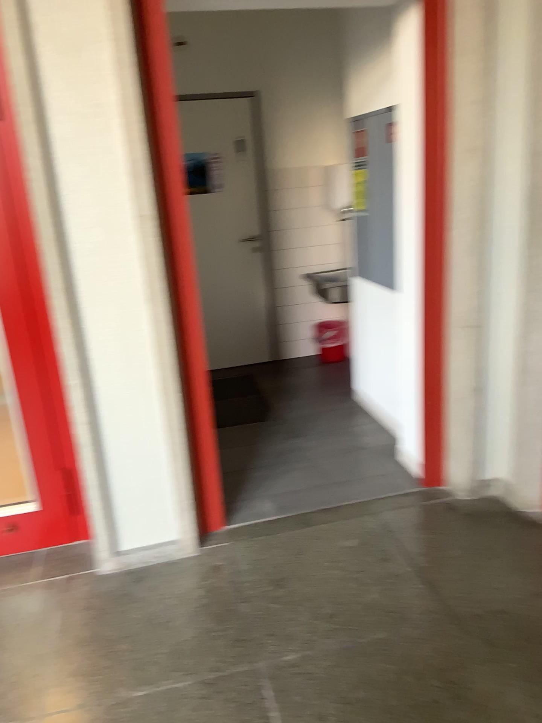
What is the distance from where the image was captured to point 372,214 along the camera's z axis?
347 centimetres

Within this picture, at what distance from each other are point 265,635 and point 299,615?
5.7 inches

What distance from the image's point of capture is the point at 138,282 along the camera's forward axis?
2.18 meters

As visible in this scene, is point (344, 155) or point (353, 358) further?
point (344, 155)

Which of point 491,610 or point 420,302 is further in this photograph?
point 420,302

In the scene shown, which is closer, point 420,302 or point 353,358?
point 420,302

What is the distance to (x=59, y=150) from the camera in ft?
6.53

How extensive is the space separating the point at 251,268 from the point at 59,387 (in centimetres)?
252

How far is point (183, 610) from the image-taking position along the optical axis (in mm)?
2168

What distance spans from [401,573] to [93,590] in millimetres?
1188

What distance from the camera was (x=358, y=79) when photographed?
11.2 feet

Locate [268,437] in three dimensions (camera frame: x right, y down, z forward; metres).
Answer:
(-0.02, 0.46, 3.52)

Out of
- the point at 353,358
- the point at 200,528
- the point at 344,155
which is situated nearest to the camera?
the point at 200,528

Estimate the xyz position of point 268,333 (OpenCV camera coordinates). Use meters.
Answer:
(-0.03, -0.21, 4.91)

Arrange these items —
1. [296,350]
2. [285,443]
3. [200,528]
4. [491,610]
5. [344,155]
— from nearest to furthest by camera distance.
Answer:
[491,610], [200,528], [285,443], [344,155], [296,350]

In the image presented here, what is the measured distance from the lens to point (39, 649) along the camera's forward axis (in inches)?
80.4

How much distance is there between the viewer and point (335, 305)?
487cm

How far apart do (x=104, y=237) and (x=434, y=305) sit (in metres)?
1.40

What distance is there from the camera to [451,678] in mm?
1795

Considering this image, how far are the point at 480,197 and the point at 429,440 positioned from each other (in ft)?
3.64

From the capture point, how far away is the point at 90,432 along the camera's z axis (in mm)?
2287

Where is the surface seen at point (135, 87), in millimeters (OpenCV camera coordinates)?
(-453, -900, 1983)

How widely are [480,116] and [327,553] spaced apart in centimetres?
182
